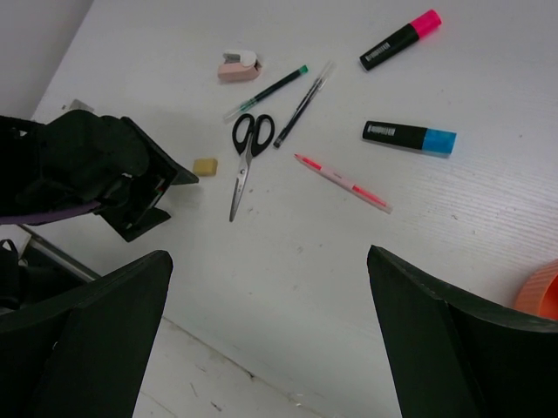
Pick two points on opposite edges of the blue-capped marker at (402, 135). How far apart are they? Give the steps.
Real size ≈ 10.3 cm
Edge pixels: (364, 129), (453, 144)
Apparent size = √((453 − 364)² + (144 − 129)²) = 90 px
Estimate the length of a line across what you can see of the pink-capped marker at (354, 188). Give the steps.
Real size ≈ 14.0 cm
Edge pixels: (297, 154), (390, 209)
Apparent size = √((390 − 297)² + (209 − 154)²) = 108 px
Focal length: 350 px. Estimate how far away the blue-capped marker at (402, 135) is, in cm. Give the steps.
Depth = focal length × real size ÷ apparent size = 350 × 10.3 ÷ 90 = 40.1 cm
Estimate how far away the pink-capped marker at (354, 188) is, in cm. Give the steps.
Depth = focal length × real size ÷ apparent size = 350 × 14.0 ÷ 108 = 45.4 cm
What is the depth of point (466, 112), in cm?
39.9
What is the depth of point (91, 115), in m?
0.267
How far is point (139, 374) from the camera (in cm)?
11.6
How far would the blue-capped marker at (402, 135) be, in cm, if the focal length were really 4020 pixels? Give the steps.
Depth = focal length × real size ÷ apparent size = 4020 × 10.3 ÷ 90 = 460.1 cm
